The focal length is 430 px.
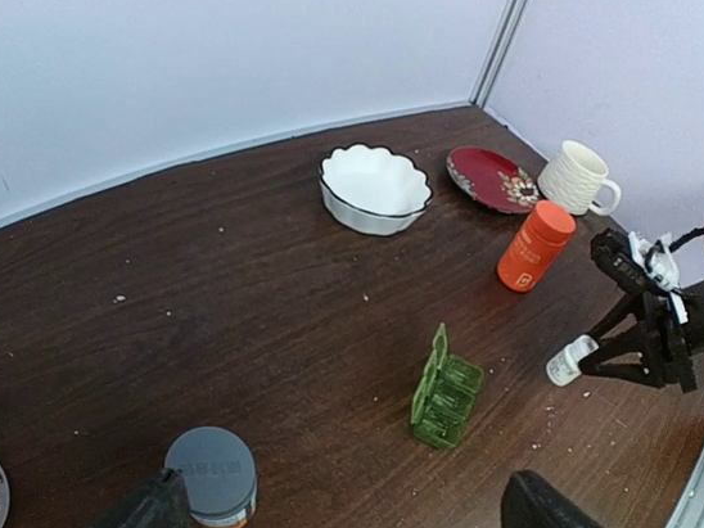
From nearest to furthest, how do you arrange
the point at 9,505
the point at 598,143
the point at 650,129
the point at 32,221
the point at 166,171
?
the point at 9,505 < the point at 32,221 < the point at 166,171 < the point at 650,129 < the point at 598,143

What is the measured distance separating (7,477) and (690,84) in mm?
1006

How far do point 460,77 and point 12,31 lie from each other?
0.771 m

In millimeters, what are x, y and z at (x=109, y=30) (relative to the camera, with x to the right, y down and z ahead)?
(-262, -258, 375)

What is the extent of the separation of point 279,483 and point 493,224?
1.431 feet

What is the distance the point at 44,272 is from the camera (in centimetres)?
38.3

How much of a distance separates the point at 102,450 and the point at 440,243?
17.01 inches

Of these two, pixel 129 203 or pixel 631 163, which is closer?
pixel 129 203

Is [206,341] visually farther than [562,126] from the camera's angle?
No

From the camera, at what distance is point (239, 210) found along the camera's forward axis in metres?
0.499

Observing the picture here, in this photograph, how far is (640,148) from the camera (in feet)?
2.110

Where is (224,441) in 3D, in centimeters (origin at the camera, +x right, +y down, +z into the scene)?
(-7.2, 10.0, 22.4)

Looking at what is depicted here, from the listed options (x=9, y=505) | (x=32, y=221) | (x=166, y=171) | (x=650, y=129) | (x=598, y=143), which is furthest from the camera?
(x=598, y=143)

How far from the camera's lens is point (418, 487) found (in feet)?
1.077

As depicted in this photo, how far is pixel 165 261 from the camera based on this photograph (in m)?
0.427

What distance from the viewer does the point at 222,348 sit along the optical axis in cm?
37.8

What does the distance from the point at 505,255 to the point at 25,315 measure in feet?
1.765

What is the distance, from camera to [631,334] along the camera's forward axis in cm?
29.7

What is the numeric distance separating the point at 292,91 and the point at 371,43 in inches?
5.99

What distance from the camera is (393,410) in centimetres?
37.2

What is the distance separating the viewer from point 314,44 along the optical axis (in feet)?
1.836

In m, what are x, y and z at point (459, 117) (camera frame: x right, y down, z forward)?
(0.205, -0.280, 0.780)

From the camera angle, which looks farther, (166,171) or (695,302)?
(166,171)
